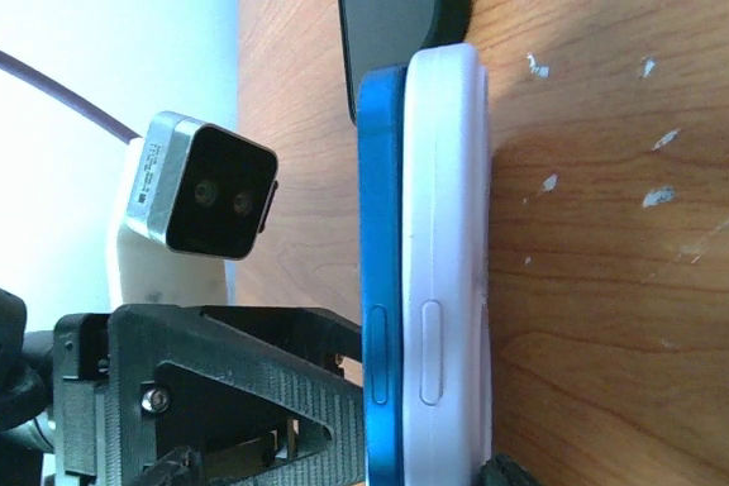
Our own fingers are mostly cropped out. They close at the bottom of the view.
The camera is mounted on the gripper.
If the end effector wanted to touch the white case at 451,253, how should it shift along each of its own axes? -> right: 1.8 cm, up: 4.1 cm, forward: 1.0 cm
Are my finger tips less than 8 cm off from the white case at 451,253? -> yes
